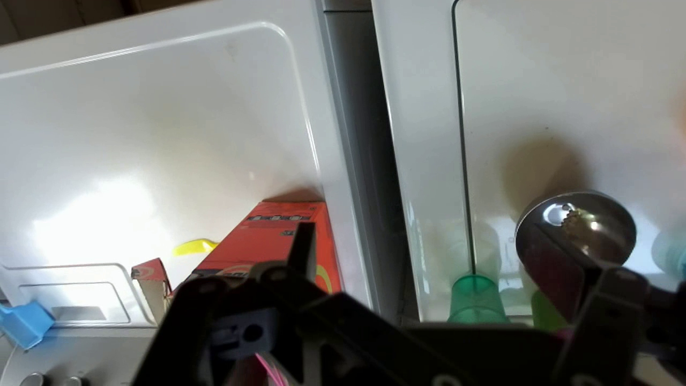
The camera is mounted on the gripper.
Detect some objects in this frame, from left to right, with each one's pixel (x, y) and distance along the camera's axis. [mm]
1. blue plastic scoop: [27, 325]; 724 mm
2. yellow plastic object: [202, 245]; 624 mm
3. red cardboard box: [266, 234]; 474 mm
4. green plastic cup: [476, 299]; 524 mm
5. metal bowl: [598, 226]; 451 mm

